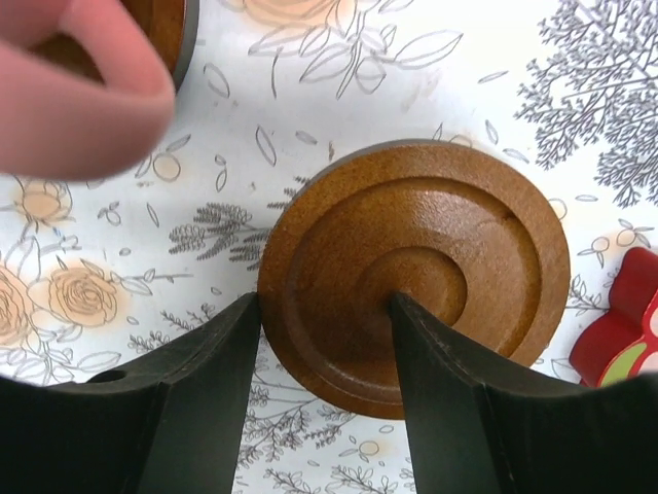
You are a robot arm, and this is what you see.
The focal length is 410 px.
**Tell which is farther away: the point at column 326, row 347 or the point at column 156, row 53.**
I think the point at column 326, row 347.

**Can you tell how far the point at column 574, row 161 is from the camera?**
Looks like 0.134 meters.

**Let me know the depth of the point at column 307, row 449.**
Estimated at 0.186 meters.

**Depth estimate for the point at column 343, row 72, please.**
I'd say 0.124 meters.

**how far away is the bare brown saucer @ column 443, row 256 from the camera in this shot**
0.142 meters or so.

